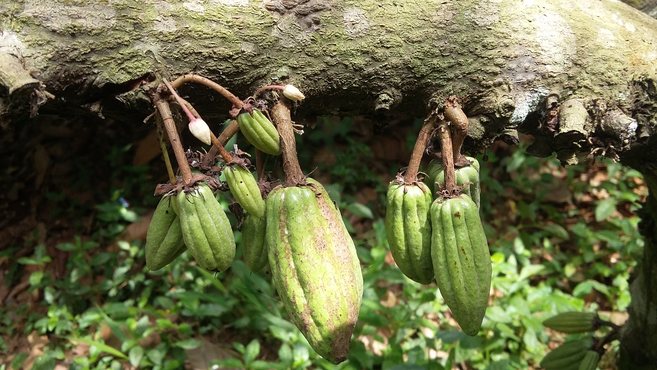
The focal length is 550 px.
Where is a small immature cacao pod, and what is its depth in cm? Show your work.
Position in the image: (315, 266)
Endpoints: (293, 186), (338, 363)
Size in the image = sqrt((338 - 293)^2 + (363 - 186)^2) = 183 px
True size ≈ 7.3 cm
Depth = focal length * true size / size in the image = 550 * 7.3 / 183 = 21.9 cm
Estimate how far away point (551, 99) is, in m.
0.252
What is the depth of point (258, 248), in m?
0.239
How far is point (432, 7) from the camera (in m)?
0.243
